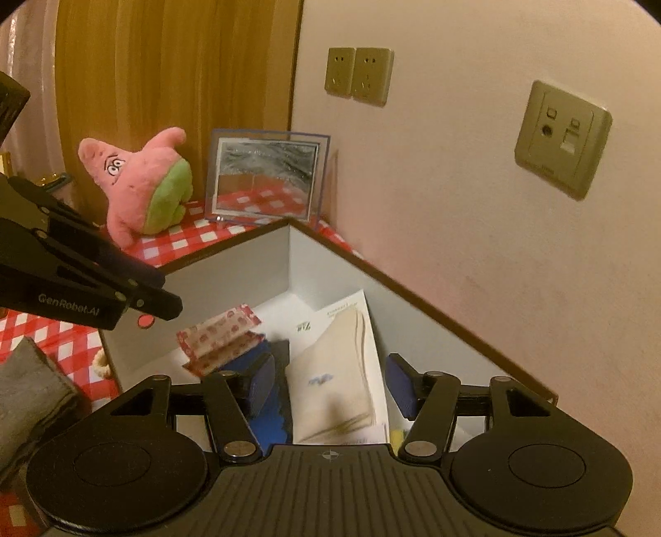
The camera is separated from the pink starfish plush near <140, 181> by 42.5 cm.
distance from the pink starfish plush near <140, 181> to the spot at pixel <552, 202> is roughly 57.0 cm
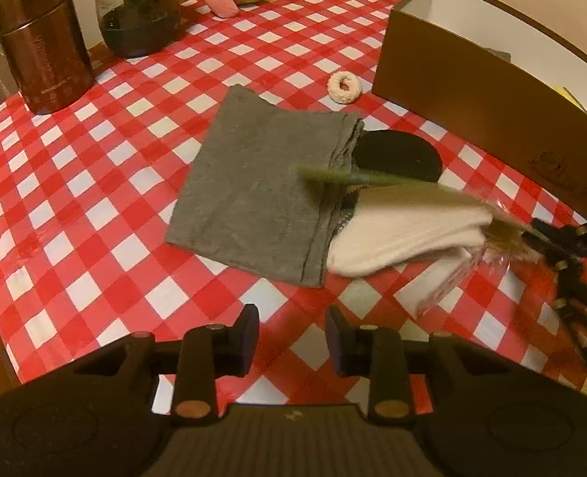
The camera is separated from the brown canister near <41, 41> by 26.9 cm.
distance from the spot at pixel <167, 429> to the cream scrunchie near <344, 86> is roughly 40.5 cm
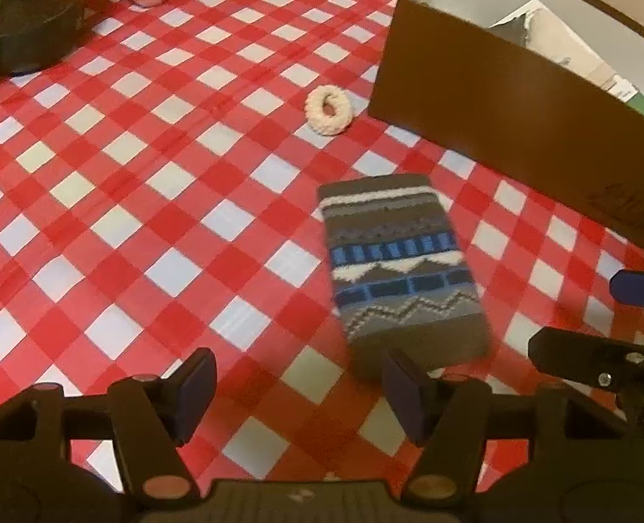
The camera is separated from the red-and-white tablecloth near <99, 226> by 28.4 cm.
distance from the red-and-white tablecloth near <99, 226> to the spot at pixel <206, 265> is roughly 8.3 cm
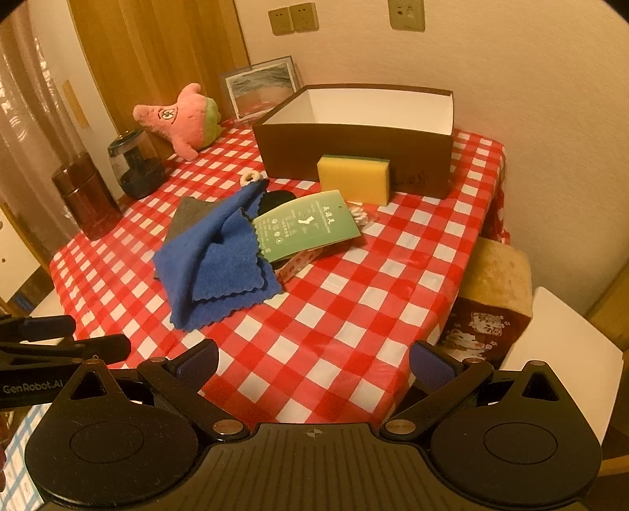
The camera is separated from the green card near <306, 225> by 39.4 cm.
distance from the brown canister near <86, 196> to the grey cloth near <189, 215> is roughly 29.2 cm
